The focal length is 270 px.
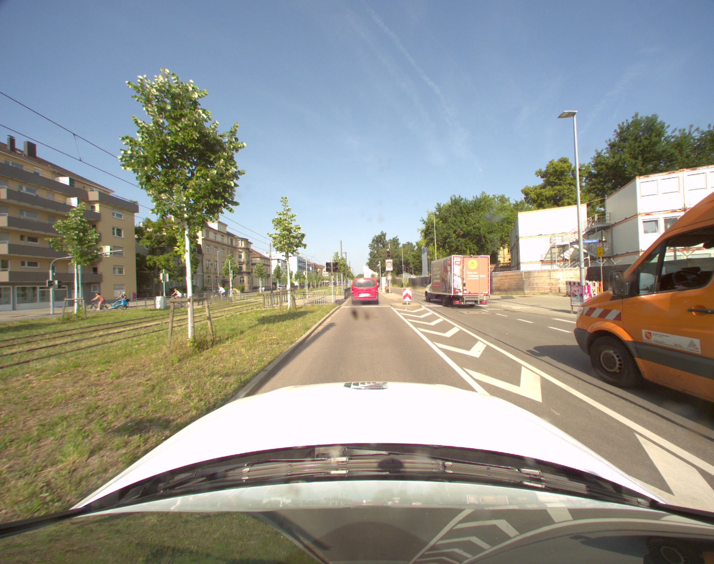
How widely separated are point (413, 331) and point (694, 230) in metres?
6.03

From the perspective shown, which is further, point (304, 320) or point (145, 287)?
point (145, 287)

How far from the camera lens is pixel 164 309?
69.4 ft

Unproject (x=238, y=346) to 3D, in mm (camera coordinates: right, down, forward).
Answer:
(-2886, 1520, 6267)

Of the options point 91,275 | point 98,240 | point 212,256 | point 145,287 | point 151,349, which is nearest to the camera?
point 151,349

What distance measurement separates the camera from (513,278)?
78.8 ft

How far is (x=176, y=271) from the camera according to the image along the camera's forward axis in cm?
4821

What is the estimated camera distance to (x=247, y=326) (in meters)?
9.40

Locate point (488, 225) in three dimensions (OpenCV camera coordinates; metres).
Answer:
(19.98, -8.47, 42.10)

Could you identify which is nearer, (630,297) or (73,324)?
(630,297)

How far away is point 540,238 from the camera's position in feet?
95.4

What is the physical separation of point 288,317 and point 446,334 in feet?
22.6

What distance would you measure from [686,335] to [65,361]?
1057 cm

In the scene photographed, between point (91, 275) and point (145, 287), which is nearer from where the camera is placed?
point (91, 275)

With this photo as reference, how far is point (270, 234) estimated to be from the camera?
14938mm

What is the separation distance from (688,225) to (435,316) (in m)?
9.10

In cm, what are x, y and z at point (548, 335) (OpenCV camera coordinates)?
(511, 149, 733)

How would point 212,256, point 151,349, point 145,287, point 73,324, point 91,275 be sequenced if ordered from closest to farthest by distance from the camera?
point 151,349, point 73,324, point 91,275, point 145,287, point 212,256

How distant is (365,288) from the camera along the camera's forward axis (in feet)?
57.3

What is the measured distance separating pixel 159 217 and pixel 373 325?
6706 millimetres

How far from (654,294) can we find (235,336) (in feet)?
27.1

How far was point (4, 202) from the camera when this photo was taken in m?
27.7

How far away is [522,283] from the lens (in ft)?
77.4
